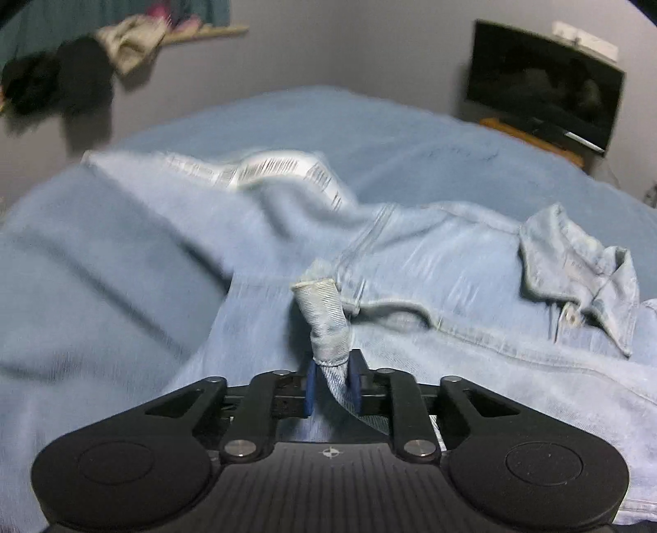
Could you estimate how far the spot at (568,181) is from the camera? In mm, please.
453 mm

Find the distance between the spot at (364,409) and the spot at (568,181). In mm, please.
634 mm

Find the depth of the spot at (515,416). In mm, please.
62 mm

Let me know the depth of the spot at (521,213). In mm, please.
361 mm

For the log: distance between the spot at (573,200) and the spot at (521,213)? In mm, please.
173 mm

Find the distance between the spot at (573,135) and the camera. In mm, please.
1017 mm

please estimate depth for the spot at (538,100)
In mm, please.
1033 mm

